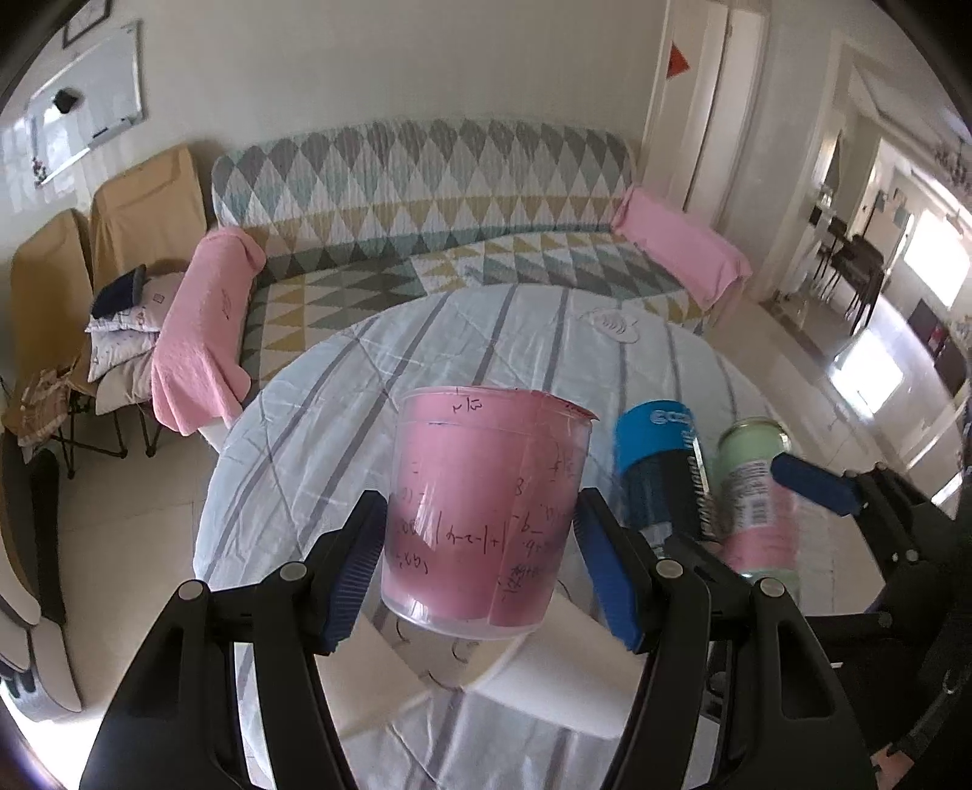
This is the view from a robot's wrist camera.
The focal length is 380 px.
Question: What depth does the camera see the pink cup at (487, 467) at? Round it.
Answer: 9 cm

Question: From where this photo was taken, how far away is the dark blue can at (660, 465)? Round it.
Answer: 21 cm

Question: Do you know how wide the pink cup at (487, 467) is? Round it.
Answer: 5 cm

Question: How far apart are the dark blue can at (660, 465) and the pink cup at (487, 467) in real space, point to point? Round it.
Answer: 17 cm

